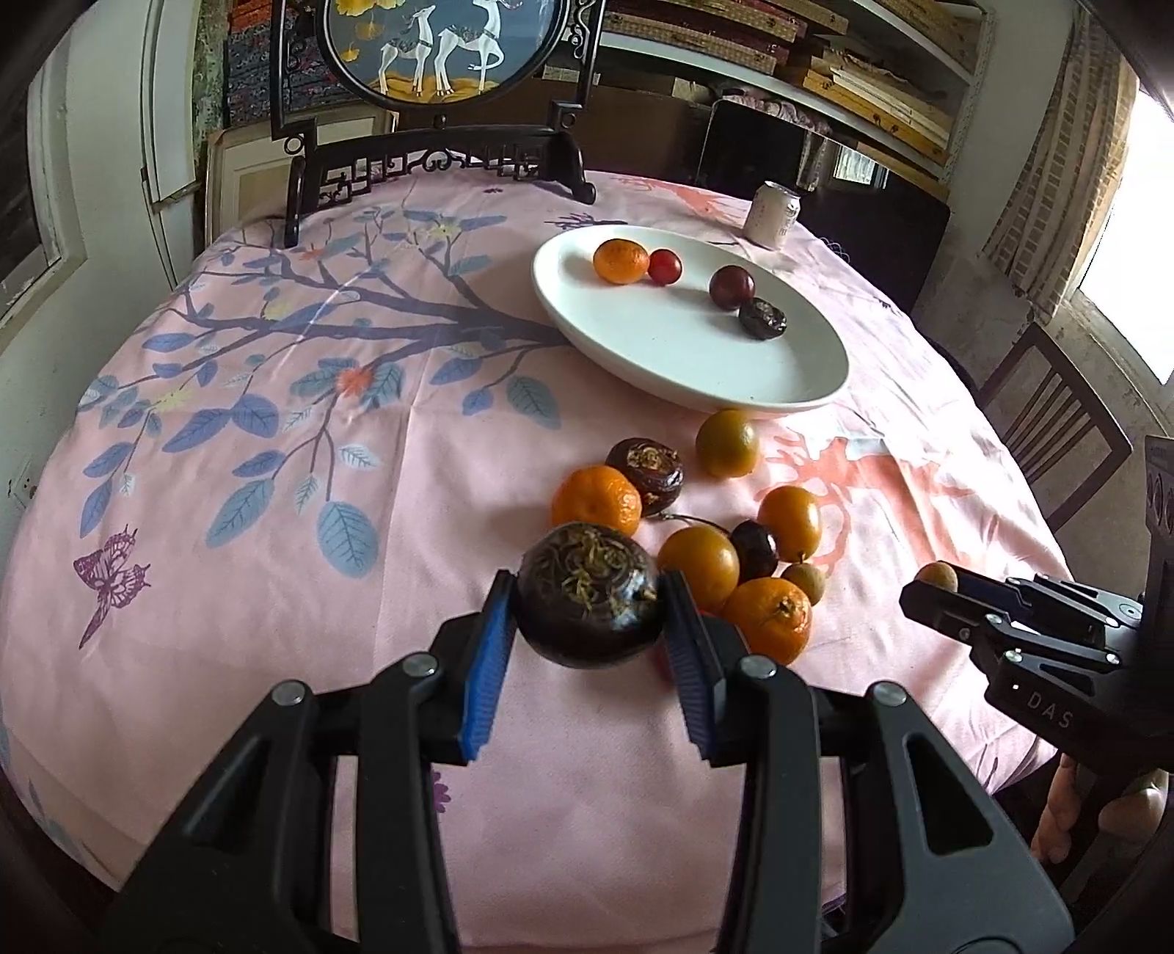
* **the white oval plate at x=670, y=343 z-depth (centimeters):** 32
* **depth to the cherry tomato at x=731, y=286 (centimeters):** 35
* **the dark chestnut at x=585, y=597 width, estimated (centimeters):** 4
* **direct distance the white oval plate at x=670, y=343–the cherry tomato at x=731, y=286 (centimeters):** 10
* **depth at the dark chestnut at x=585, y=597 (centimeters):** 11
